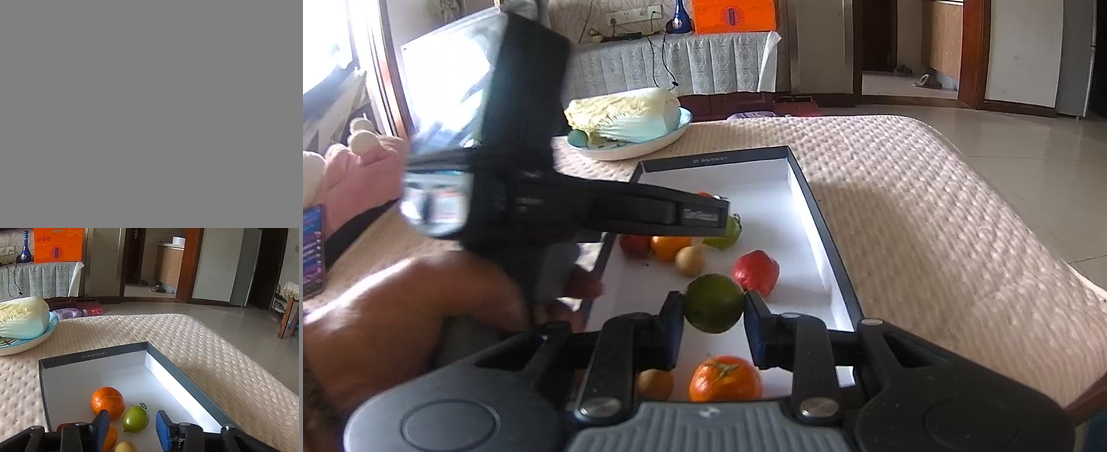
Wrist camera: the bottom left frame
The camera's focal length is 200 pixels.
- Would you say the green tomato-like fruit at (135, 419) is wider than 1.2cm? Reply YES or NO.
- YES.
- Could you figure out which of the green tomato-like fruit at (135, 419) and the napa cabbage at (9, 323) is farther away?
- The napa cabbage.
